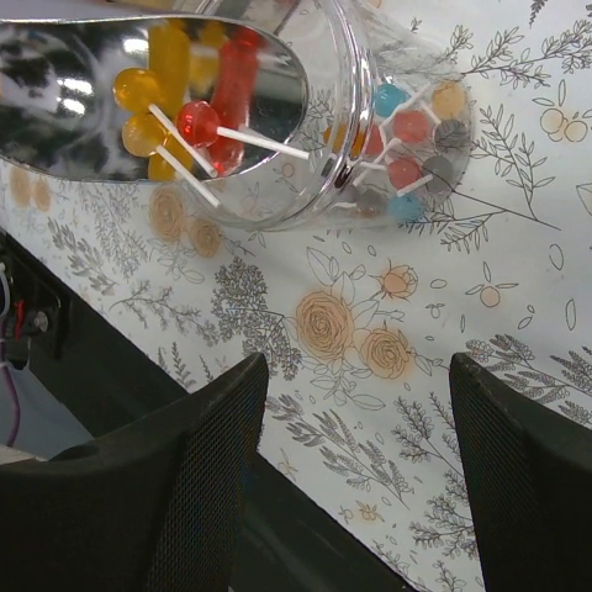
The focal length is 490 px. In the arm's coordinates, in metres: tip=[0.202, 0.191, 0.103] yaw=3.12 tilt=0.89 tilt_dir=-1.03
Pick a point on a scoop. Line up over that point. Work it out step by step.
Scoop: at (53, 120)
Going straight down, the gripper lands at: (468, 317)
Gap right in the picture ≈ -0.085 m
Gap up in the picture ≈ 0.074 m
Picture right, in the arm's axes = (cos(yaw), sin(yaw)) = (cos(3.12), sin(3.12)) = (-1.000, 0.022)
Picture up, in the arm's axes = (-sin(yaw), cos(yaw)) = (-0.022, -1.000)
Move = gap right × picture right + gap up × picture up = -0.085 × (-1.000, 0.022) + 0.074 × (-0.022, -1.000) = (0.083, -0.076) m
Goal = tip + move = (0.202, 0.191) + (0.083, -0.076) = (0.285, 0.115) m
Distance to move = √(0.083² + (-0.076)²) = 0.113 m
Lined up already (within 0.02 m)? 0.113 ≥ 0.02, so no
